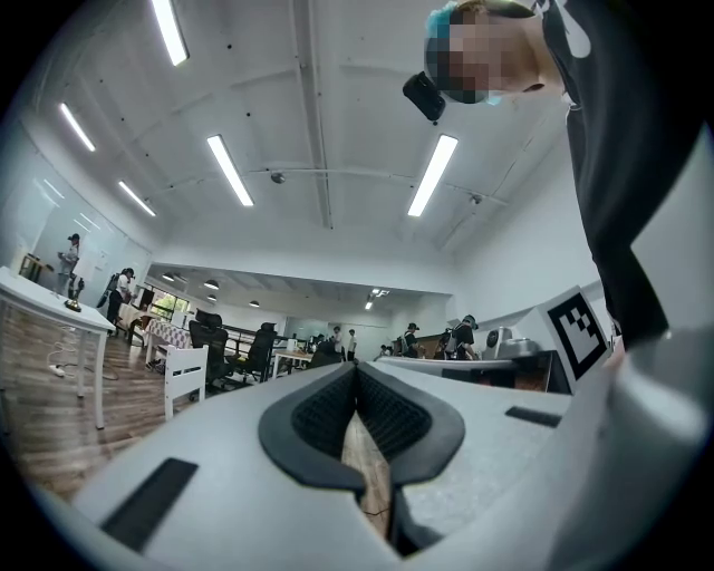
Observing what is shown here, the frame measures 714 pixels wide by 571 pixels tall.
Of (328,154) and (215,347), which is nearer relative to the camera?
(215,347)

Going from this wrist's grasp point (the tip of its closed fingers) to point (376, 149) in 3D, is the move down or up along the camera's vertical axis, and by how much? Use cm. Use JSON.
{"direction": "up", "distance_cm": 197.0}

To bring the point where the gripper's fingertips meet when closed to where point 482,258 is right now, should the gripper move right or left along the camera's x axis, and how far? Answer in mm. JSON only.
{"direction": "right", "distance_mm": 2372}

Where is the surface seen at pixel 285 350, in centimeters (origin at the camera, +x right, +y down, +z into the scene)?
(-136.8, 135.7, 307.2)

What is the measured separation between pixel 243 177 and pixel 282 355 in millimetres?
3406

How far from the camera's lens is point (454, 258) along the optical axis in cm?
356.4

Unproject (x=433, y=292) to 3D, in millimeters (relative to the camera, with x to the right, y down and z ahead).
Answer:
(1633, 213, 3286)

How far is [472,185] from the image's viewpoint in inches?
85.71

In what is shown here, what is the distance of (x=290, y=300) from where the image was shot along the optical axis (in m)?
5.496

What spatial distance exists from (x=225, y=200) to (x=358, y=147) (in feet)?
10.806

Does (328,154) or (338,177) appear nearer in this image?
(328,154)

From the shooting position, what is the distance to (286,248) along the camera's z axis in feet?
11.351

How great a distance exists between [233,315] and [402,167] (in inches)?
260.56

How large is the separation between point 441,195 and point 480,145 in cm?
103.6

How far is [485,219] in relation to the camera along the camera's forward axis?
8.363 ft

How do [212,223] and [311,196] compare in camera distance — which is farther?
[212,223]

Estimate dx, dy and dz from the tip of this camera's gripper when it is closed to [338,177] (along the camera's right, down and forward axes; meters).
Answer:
(-0.262, -1.766, 2.384)

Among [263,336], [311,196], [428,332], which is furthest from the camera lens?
[428,332]

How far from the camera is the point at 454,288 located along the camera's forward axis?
3.314 meters

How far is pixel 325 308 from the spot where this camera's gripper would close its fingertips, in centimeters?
550.3

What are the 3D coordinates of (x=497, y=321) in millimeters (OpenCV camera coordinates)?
(2371, 655, 2275)

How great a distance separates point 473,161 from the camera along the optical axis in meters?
1.812

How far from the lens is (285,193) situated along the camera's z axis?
119.85 inches

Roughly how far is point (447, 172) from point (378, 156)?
42.41 inches

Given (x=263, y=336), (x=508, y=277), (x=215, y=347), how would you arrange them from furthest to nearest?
1. (x=263, y=336)
2. (x=508, y=277)
3. (x=215, y=347)

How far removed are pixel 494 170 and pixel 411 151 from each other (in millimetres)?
1321

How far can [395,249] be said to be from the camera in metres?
3.563
